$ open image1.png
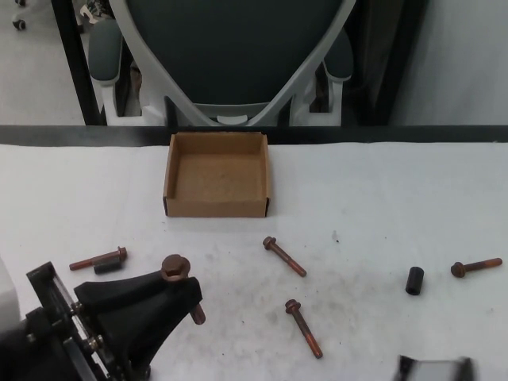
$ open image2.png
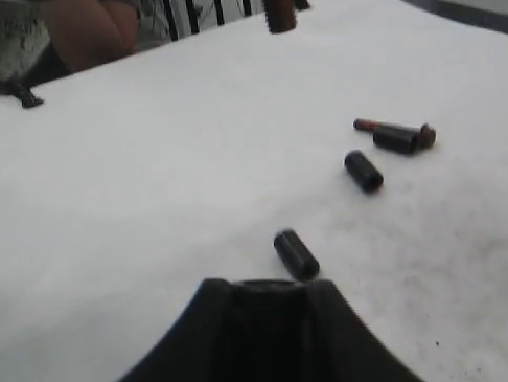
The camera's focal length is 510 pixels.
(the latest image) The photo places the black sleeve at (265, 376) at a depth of 105 millimetres.
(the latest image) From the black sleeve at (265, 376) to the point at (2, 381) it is 255 millimetres.
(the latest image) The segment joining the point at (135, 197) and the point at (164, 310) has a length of 132 millimetres.
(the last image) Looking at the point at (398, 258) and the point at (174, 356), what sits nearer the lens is the point at (174, 356).
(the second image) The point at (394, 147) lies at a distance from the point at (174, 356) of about 377 millimetres.
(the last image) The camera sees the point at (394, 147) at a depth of 431 millimetres.
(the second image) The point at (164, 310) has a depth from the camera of 329 millimetres.
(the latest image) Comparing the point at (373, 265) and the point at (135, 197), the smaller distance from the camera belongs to the point at (373, 265).
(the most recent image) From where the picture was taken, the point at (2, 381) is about 302 millimetres away.
